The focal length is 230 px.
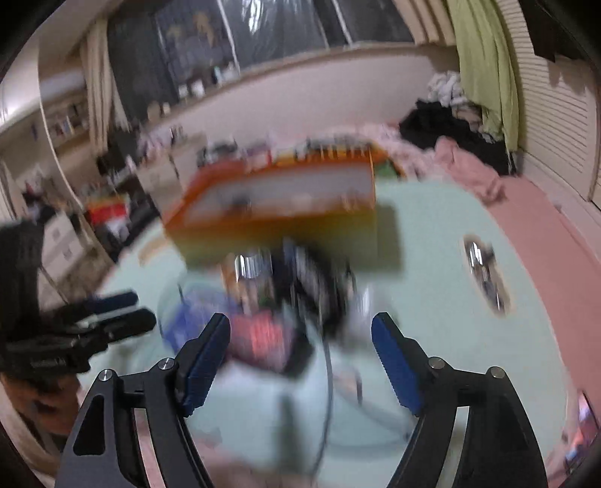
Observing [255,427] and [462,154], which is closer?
[255,427]

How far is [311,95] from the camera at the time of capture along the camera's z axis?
1.164 m

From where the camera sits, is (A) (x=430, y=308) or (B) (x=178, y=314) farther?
(B) (x=178, y=314)

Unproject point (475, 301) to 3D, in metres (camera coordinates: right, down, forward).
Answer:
(0.148, 0.039, 0.152)

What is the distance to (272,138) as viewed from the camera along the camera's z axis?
1.380 m

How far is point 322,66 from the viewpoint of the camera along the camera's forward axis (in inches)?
40.30

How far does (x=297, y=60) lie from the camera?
101.9 cm

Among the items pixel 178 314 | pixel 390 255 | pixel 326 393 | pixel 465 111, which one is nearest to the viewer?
pixel 326 393

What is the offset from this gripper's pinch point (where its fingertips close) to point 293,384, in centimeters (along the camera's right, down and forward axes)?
(-0.6, 5.5, 1.6)

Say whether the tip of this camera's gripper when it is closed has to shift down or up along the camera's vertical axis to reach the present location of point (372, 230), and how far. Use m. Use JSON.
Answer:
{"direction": "up", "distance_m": 0.057}

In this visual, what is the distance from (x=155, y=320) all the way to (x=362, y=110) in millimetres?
1457

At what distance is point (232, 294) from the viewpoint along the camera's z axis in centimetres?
19.1

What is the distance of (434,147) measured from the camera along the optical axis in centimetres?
74.8

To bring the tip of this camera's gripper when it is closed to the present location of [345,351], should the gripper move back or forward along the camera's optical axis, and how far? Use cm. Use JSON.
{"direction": "forward", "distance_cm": 2.7}

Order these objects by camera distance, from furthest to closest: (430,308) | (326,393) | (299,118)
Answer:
(299,118), (430,308), (326,393)

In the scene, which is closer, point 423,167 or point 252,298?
point 252,298

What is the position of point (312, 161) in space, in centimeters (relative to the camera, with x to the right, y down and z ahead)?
(1.6, -11.9, 27.7)

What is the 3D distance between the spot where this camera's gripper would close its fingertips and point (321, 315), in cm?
2.6

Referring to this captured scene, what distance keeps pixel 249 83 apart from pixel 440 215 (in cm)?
148.1

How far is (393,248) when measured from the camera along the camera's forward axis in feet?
0.733

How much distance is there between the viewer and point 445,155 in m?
0.610

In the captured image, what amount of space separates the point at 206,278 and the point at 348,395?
0.652ft

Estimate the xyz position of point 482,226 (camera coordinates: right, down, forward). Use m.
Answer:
(0.216, -0.034, 0.210)

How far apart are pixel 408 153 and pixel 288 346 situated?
66.1 cm

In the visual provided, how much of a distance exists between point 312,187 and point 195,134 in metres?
1.604

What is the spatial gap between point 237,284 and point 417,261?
16.8 cm

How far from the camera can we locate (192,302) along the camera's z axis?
7.70 inches
